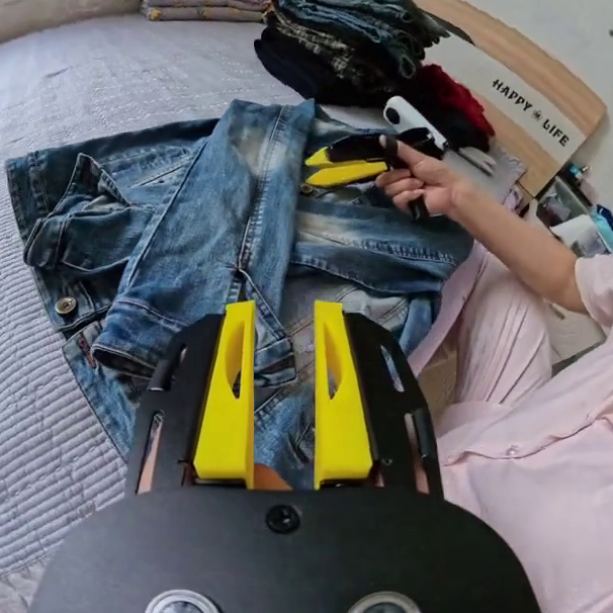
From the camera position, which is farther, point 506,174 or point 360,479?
point 506,174

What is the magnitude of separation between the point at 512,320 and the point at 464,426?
0.645 ft

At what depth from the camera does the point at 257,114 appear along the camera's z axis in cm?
41.8

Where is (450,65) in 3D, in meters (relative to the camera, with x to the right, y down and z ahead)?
(0.598, -0.958, 0.811)

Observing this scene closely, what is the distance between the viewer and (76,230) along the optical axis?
21.4 cm

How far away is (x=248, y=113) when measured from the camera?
1.342ft

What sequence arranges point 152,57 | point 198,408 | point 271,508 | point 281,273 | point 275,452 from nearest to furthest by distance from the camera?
point 271,508, point 198,408, point 275,452, point 281,273, point 152,57

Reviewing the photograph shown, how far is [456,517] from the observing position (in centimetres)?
4.6

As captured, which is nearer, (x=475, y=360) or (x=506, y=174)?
(x=475, y=360)

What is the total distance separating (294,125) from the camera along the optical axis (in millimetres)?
440

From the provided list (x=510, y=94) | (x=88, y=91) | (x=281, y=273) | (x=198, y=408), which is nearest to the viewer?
(x=198, y=408)

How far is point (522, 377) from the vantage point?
0.390m

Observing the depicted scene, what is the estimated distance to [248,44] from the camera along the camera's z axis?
2.717 ft

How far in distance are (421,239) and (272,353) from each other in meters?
0.304

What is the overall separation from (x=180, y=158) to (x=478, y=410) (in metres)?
0.611

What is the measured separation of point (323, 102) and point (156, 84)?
428mm

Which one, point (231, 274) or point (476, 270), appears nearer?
point (231, 274)

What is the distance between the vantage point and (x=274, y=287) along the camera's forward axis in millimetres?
268

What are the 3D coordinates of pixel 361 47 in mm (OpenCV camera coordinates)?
(148, -645, 527)

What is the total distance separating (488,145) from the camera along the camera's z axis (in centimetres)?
85.1

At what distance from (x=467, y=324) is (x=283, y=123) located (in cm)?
49.7

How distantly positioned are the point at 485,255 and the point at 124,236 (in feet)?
1.998

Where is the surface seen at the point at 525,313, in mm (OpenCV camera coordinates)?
(383, 15, 415)
